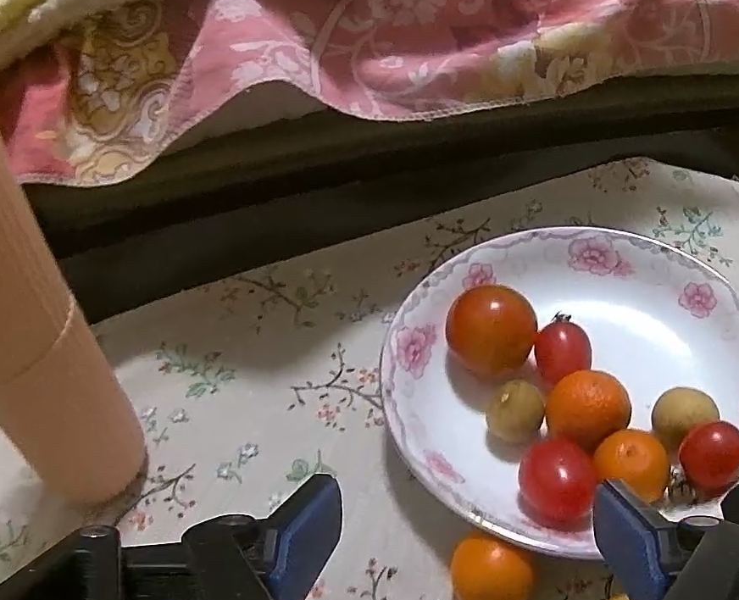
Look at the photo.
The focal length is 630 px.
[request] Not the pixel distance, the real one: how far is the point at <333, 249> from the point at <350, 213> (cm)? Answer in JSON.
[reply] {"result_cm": 2.2}
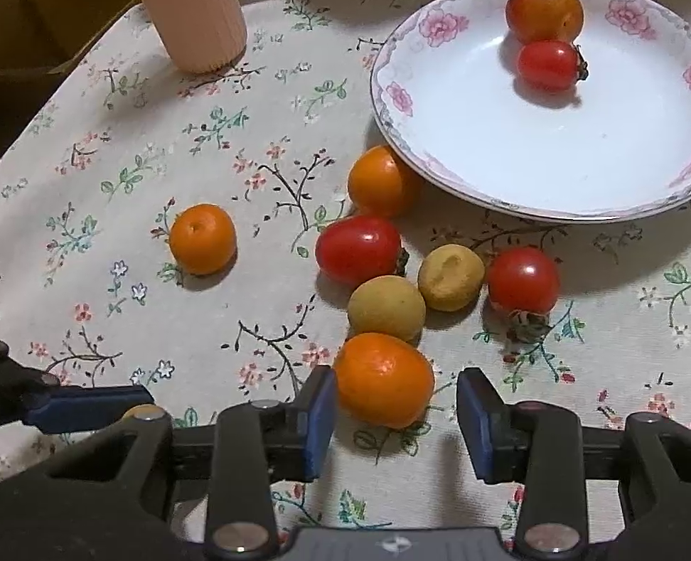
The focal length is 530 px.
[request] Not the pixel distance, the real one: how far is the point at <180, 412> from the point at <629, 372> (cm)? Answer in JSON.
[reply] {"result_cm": 18.4}
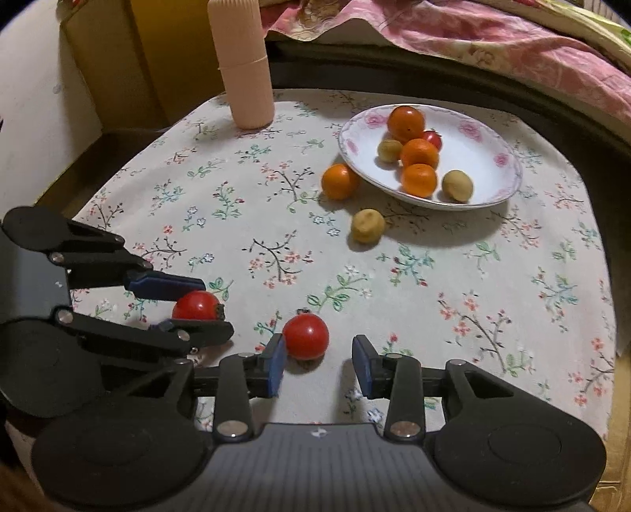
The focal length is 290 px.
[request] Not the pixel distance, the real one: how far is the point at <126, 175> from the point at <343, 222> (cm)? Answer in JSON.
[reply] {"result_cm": 29.8}
